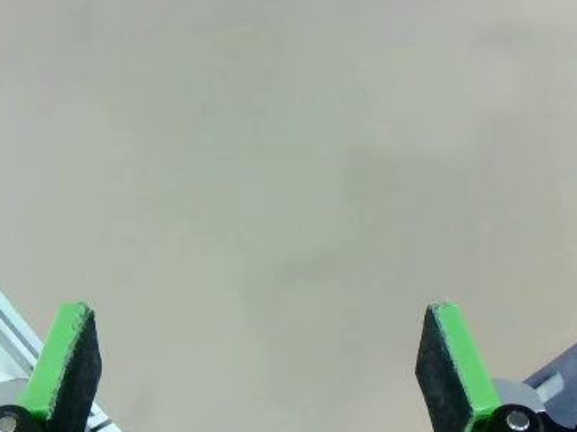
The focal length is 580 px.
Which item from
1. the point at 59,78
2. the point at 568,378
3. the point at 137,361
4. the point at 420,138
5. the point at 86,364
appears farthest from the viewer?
the point at 568,378

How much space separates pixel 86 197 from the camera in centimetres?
37.4

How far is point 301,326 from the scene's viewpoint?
417mm

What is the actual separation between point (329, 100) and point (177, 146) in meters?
0.10

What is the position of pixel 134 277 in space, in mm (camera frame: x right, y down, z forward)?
(-107, 43, 394)

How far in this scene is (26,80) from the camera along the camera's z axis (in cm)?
34.7

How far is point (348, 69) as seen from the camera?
0.37m

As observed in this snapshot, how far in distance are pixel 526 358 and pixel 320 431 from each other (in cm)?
18.1

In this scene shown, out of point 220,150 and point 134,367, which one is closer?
point 220,150

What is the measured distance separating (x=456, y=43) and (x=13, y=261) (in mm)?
345

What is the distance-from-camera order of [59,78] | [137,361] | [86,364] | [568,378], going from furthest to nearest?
[568,378]
[137,361]
[59,78]
[86,364]

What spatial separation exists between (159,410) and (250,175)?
20.0 centimetres

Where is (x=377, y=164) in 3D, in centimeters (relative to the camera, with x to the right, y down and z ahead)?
(6.0, -3.4, 38.7)

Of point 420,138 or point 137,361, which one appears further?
point 137,361

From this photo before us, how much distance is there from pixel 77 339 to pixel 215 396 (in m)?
0.34

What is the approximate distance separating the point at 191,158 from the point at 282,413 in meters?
0.21

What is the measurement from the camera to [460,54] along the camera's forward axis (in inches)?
14.62

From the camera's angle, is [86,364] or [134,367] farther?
[134,367]

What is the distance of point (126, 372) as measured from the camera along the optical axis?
0.41 metres

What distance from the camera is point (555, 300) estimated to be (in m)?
0.44

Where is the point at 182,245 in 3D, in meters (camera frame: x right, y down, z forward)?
(-0.072, 0.020, 0.390)

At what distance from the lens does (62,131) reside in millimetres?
360

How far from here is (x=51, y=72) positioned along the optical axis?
348mm
